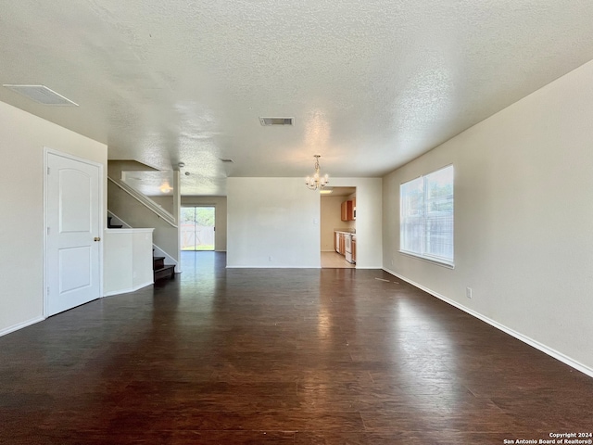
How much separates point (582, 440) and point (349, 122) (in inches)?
128

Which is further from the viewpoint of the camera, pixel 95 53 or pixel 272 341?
pixel 272 341

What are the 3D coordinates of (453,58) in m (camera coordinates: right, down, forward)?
(1.21, -1.26, 2.09)

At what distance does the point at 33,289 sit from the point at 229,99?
3.31 meters

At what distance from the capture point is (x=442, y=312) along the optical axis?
369cm

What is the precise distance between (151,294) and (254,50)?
4.30 metres

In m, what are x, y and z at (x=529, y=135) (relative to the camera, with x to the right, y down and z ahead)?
(2.31, -0.86, 2.69)

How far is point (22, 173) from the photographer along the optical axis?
317 cm

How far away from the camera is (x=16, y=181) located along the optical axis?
310 cm

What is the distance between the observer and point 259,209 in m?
7.54

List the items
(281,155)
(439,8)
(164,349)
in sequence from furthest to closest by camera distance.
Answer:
(281,155)
(164,349)
(439,8)

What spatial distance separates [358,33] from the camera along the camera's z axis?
1806 millimetres

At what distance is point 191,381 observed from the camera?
2084 mm

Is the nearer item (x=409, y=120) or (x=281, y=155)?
(x=409, y=120)

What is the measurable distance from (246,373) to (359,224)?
586cm

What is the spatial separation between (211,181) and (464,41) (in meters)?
7.29

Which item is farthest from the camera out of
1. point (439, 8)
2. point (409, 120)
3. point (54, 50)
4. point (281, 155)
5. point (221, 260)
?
point (221, 260)

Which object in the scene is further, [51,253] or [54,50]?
[51,253]

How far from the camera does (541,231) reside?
8.38 ft

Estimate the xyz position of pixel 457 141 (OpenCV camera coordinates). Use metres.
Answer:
(2.33, -1.17, 3.93)

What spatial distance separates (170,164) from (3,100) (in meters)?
3.06

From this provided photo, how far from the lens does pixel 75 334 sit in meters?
2.97

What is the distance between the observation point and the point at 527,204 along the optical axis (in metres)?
2.71
